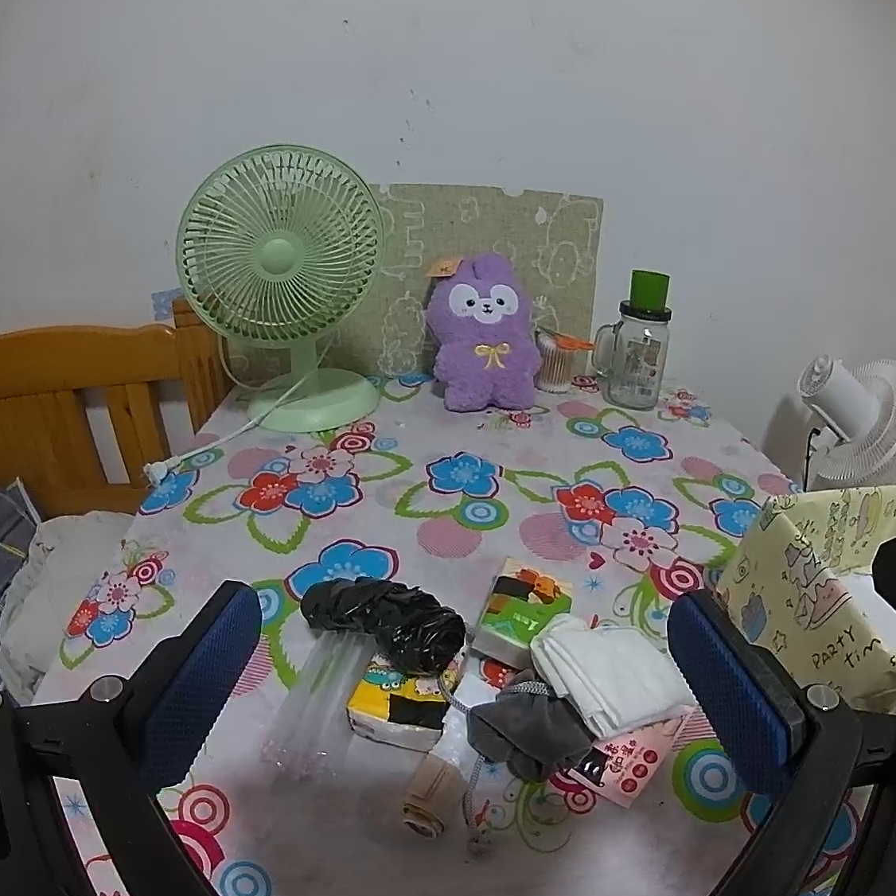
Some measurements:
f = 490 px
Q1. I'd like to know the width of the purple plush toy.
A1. Approximately 0.119 m

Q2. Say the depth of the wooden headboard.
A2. Approximately 0.639 m

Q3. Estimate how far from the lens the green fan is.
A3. Approximately 0.412 m

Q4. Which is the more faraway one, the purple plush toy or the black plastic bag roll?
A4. The purple plush toy

